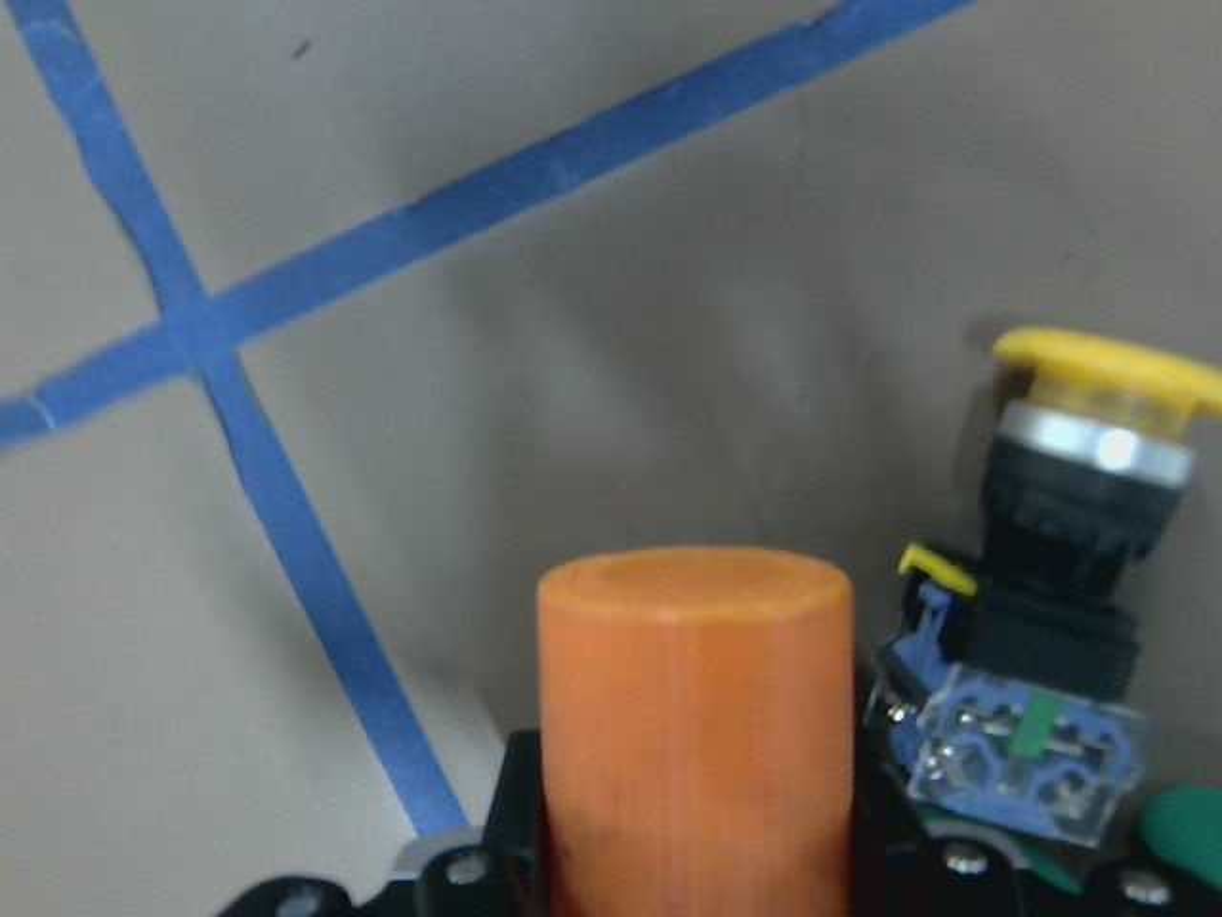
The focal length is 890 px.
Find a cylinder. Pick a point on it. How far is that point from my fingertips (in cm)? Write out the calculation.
Where the fingertips would meet: at (684, 779), depth ≈ 16.0 cm
Cylinder: at (697, 663), depth ≈ 11.7 cm
Ahead = object depth - fingertip depth = 11.7 - 16.0 = -4.3 cm
Right of the fingertips ≈ -0.2 cm
Down from the fingertips ≈ -3.1 cm
Straight-line distance = √(ahead² + right² + down²) = √((-4.3)² + (-0.2)² + (-3.1)²) = 5.3 cm
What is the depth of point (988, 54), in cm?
17.7
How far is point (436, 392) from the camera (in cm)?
18.2
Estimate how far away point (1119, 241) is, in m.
0.18
